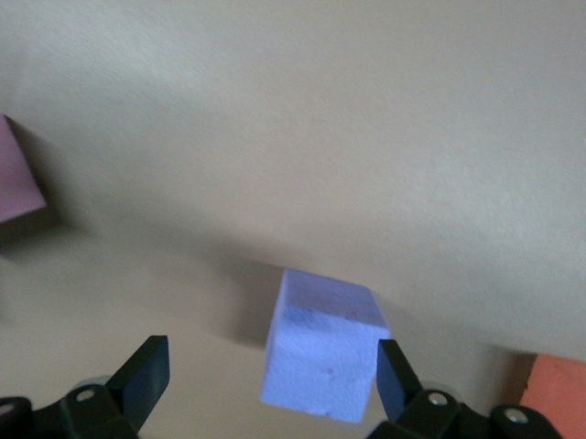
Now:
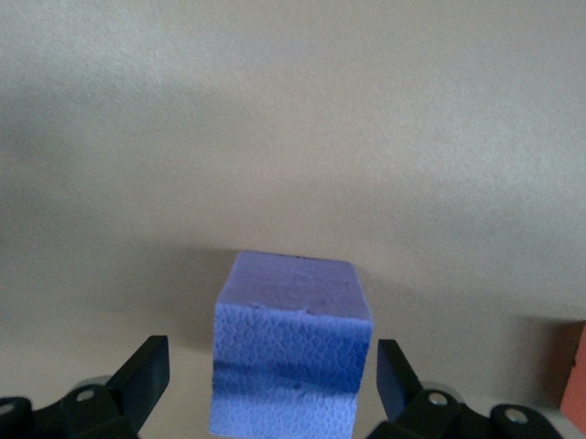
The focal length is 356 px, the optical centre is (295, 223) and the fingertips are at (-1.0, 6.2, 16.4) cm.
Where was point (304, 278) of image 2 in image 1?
[337, 294]
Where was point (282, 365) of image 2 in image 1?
[323, 354]
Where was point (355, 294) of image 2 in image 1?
[375, 310]
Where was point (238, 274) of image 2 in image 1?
[290, 285]
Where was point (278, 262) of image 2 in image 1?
[316, 280]
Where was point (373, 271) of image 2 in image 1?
[384, 296]
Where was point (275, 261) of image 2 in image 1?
[313, 279]
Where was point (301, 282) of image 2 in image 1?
[336, 297]
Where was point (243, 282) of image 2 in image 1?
[295, 291]
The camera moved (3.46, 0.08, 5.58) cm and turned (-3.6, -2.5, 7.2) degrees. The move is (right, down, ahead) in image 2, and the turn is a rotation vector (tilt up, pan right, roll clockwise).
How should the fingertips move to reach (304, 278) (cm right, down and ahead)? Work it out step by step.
Same point in image 1: (337, 294)
Lens distortion: small
Without the rotation = (337, 294) rotated by (3.6, 2.5, -7.2) degrees = (359, 265)
Parallax in x = 359 - 304 = 55 px
Pixels from centre = 359 - 295 = 64 px
Depth = (focal length * move right - pixels from centre * move ahead) / parallax = (356 * 3.46 - 64 * 5.58) / 55 = (1231.76 - 357.12) / 55 = 874.64 / 55 = 15.9 cm
Right of the camera = (x - centre x) * depth / focal length = (304 - 295) * 15.9 / 356 = 0.4 cm
Down from the camera = (y - centre y) * depth / focal length = (278 - 223) * 15.9 / 356 = 2.5 cm
From the fingertips = (right, down, depth) - fingertips = (0.4, 2.5, 15.9) - (-1.0, 6.2, 16.4) = (1.4, -3.7, -0.5) cm
Is that point where the fingertips would close? no
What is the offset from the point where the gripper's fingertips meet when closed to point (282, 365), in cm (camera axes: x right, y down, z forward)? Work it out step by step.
Same point in image 1: (323, 354)
Lens distortion: small
Without the rotation = (323, 354) rotated by (3.6, 2.5, -7.2) degrees = (353, 324)
Parallax in x = 353 - 282 = 71 px
Pixels from centre = 353 - 295 = 58 px
Depth = (focal length * move right - pixels from centre * move ahead) / parallax = (356 * 3.46 - 58 * 5.58) / 71 = (1231.76 - 323.64) / 71 = 908.12 / 71 = 12.8 cm
Right of the camera = (x - centre x) * depth / focal length = (282 - 295) * 12.8 / 356 = -0.5 cm
Down from the camera = (y - centre y) * depth / focal length = (365 - 223) * 12.8 / 356 = 5.1 cm
From the fingertips = (right, down, depth) - fingertips = (-0.5, 5.1, 12.8) - (-1.0, 6.2, 16.4) = (0.5, -1.1, -3.6) cm
Is that point where the fingertips would close? maybe
